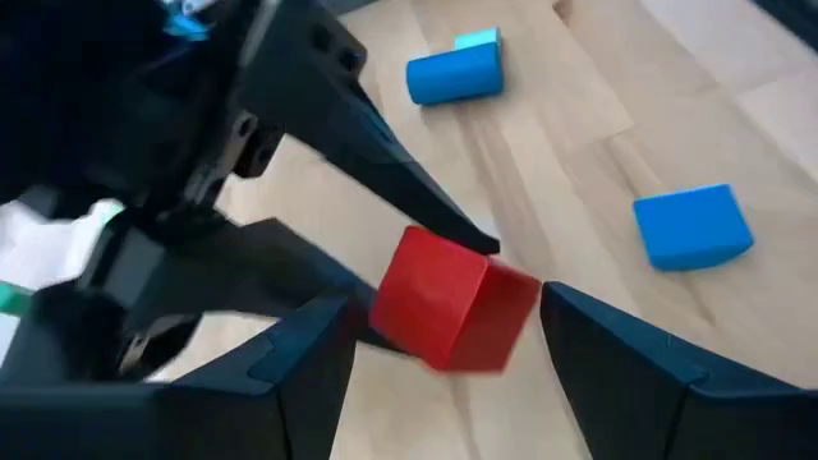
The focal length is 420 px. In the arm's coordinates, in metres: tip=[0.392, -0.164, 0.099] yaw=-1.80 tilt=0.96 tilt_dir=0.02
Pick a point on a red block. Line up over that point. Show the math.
Red block: pixel (450, 307)
Where the gripper would land: (450, 306)
Gap right in the picture ≈ 0.004 m
Gap up in the picture ≈ -0.007 m
Picture right, in the arm's axes = (cos(yaw), sin(yaw)) = (cos(-1.80), sin(-1.80)) = (-0.227, -0.974)
Picture up, in the arm's axes = (-sin(yaw), cos(yaw)) = (0.974, -0.227)
Move = gap right * picture right + gap up * picture up = 0.004 * (-0.227, -0.974) + (-0.007) * (0.974, -0.227) = (-0.008, -0.002) m
New position = tip + move = (0.392, -0.164) + (-0.008, -0.002) = (0.384, -0.166) m
Length of the move = sqrt((-0.008)^2 + (-0.002)^2) = 0.008 m
Lined up before moving (within 0.02 m)? 0.008 < 0.02, so yes
